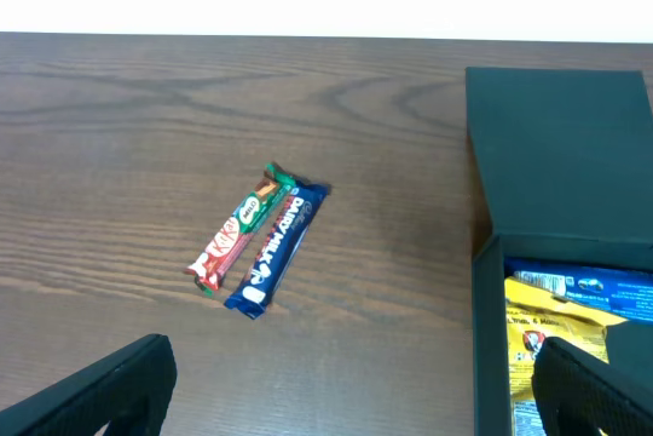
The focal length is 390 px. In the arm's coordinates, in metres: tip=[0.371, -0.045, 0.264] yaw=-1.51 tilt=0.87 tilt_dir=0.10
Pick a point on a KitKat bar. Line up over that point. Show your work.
KitKat bar: pixel (230, 241)
Where the gripper would land: (362, 382)
Gap right in the image ≈ -0.128 m
Gap up in the image ≈ 0.125 m
Image right, in the arm's axes = (cos(yaw), sin(yaw)) = (cos(-1.51), sin(-1.51)) = (0.061, -0.998)
Image up, in the arm's axes = (-sin(yaw), cos(yaw)) = (0.998, 0.061)
Move = gap right × image right + gap up × image up = -0.128 × (0.061, -0.998) + 0.125 × (0.998, 0.061) = (0.117, 0.135) m
Target = tip + move = (0.371, -0.045) + (0.117, 0.135) = (0.488, 0.090) m
Length of the move = √(0.117² + 0.135²) = 0.179 m
Lined up before the move (within 0.02 m)? 0.179 ≥ 0.02, so no
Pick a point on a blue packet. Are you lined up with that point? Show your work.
Blue packet: pixel (649, 297)
Where the gripper would land: (362, 382)
Gap right in the image ≈ 0.234 m
Gap up in the image ≈ 0.064 m
Image right, in the arm's axes = (cos(yaw), sin(yaw)) = (cos(-1.51), sin(-1.51)) = (0.061, -0.998)
Image up, in the arm's axes = (-sin(yaw), cos(yaw)) = (0.998, 0.061)
Move = gap right × image right + gap up × image up = 0.234 × (0.061, -0.998) + 0.064 × (0.998, 0.061) = (0.078, -0.230) m
Target = tip + move = (0.371, -0.045) + (0.078, -0.230) = (0.449, -0.275) m
Length of the move = √(0.078² + (-0.230)²) = 0.243 m
Lined up (within 0.02 m)? 0.243 ≥ 0.02, so no
